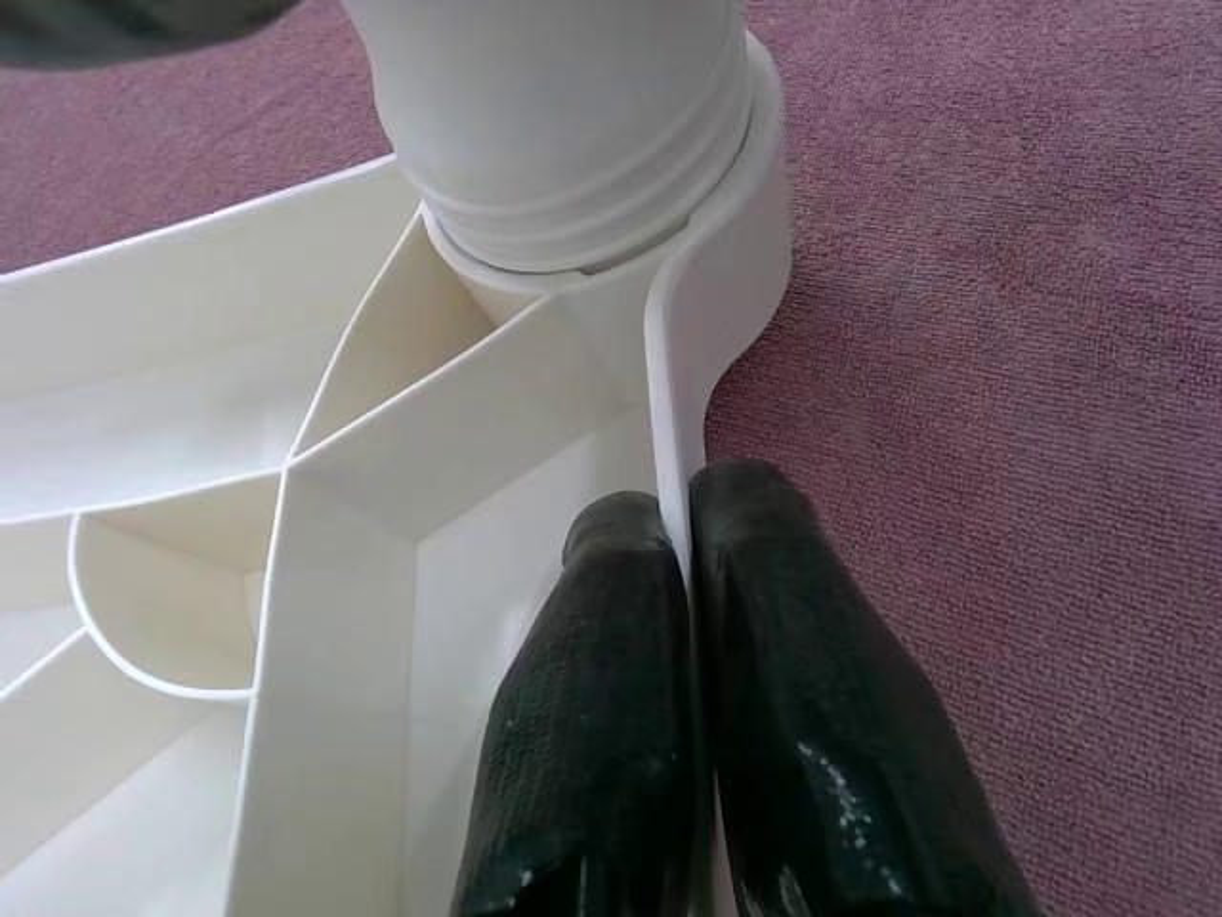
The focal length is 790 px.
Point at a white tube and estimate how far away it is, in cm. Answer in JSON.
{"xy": [562, 132], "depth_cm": 9.5}
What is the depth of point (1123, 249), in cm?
12.7
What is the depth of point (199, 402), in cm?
20.3
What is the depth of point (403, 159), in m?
0.106
